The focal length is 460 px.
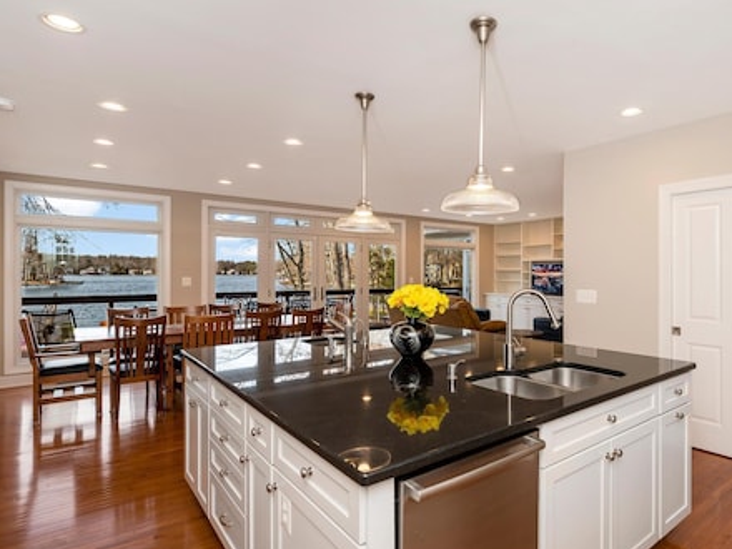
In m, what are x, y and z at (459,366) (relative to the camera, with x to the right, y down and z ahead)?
(0.47, 0.46, 2.22)

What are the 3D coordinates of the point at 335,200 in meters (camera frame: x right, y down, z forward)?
(-0.43, -1.15, 7.23)

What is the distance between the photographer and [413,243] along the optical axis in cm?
886

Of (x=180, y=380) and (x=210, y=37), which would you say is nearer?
(x=210, y=37)

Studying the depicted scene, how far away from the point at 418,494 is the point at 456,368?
1.10m

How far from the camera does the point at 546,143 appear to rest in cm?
381

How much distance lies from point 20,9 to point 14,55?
0.58 meters

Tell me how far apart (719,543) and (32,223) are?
714 cm

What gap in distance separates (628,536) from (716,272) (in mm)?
2215

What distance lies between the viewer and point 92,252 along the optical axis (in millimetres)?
6355

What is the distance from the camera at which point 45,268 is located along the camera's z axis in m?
6.17

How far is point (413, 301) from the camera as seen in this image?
87.6 inches

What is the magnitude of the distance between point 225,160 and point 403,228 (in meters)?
4.41

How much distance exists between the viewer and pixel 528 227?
9.38 m

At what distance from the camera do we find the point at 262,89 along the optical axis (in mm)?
2954

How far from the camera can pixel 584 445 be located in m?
1.60

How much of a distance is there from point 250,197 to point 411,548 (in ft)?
21.0

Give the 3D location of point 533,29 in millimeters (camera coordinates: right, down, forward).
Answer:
(784, -1143, 2039)

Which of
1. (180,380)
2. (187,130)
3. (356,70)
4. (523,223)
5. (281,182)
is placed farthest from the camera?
(523,223)

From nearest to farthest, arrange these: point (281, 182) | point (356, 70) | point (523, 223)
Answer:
1. point (356, 70)
2. point (281, 182)
3. point (523, 223)

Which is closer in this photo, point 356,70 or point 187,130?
point 356,70

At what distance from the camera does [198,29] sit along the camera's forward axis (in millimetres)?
2270

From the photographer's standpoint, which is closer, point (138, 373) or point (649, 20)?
point (649, 20)
